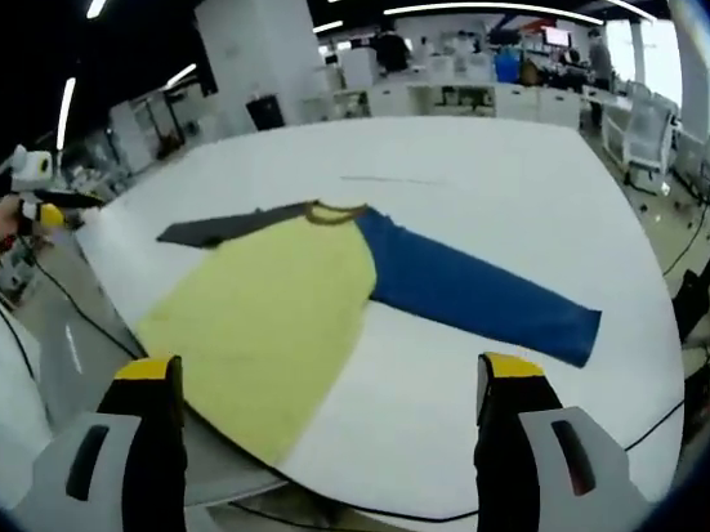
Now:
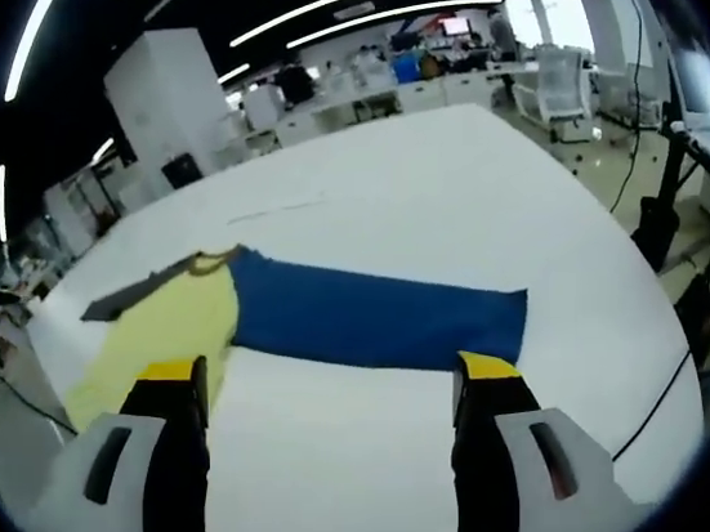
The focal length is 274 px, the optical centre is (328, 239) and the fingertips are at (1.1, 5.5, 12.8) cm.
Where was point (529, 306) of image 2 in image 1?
[600, 326]
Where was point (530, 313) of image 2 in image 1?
[599, 331]
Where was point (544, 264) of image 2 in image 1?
[614, 297]
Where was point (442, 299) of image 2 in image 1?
[546, 301]
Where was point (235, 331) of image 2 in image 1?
[374, 287]
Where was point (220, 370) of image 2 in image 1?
[360, 319]
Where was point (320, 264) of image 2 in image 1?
[445, 242]
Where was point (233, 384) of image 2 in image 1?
[369, 337]
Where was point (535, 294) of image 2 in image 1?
[606, 318]
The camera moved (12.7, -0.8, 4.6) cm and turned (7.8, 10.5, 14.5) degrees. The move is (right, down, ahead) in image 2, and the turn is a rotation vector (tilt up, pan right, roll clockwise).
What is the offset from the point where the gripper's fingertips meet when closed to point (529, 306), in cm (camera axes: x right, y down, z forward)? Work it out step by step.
Match in image 1: (600, 326)
Lens distortion: too large to triangulate
Depth ~ 19.6 cm
Right of the camera ~ 18.4 cm
Down from the camera ~ 6.2 cm
From the fingertips = (right, down, depth) - fingertips = (18.4, 6.2, 19.6) - (1.1, 5.5, 12.8) = (17.3, 0.7, 6.8) cm
Between the fingers? no
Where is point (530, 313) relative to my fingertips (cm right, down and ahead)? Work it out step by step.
Match in image 1: (599, 331)
Lens distortion: too large to triangulate
Depth ~ 19.0 cm
Right of the camera ~ 18.1 cm
Down from the camera ~ 6.7 cm
From the fingertips = (right, down, depth) - fingertips = (18.1, 6.7, 19.0) - (1.1, 5.5, 12.8) = (17.0, 1.2, 6.2) cm
Between the fingers? no
